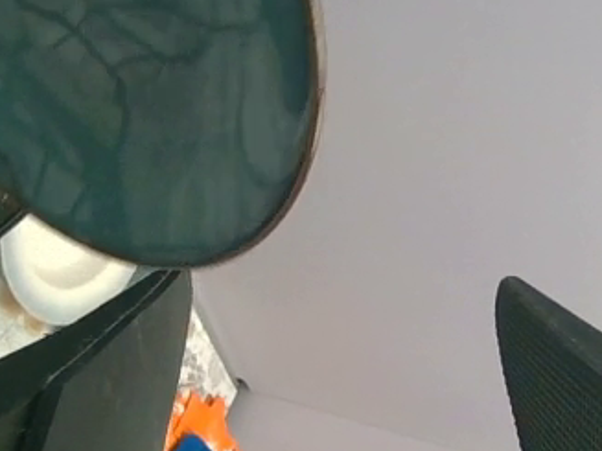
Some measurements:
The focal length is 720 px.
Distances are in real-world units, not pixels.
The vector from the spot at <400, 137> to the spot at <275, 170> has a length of 44.4 centimetres.
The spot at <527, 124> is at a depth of 58.2 centimetres.
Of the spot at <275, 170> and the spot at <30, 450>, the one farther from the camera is the spot at <275, 170>.
